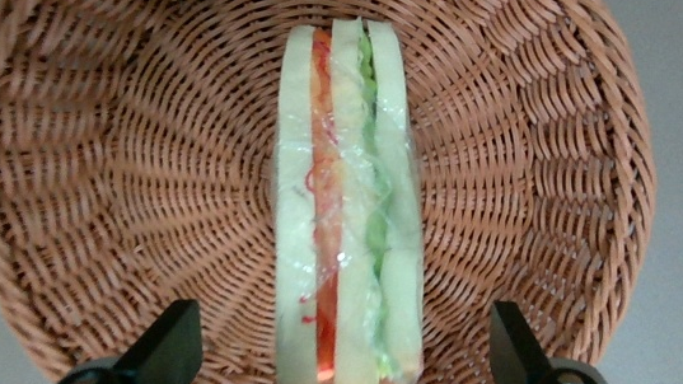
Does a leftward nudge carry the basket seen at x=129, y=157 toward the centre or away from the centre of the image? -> Away from the centre.
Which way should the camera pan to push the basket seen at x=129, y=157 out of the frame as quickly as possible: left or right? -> Right.
